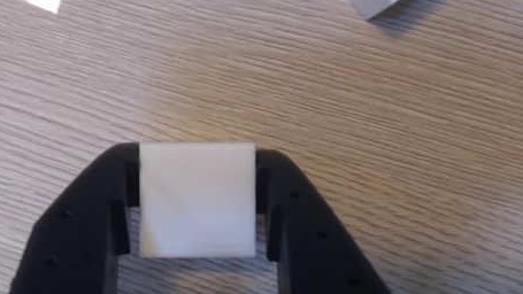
Estimate the block at <195, 200>'s real width, not how big it looks in the image. [m]
Answer: 0.03 m
How far into the scene is the block at <195, 200>, counting from the camera?
(A) 0.18 m
(B) 0.12 m
(C) 0.08 m
Answer: (B)
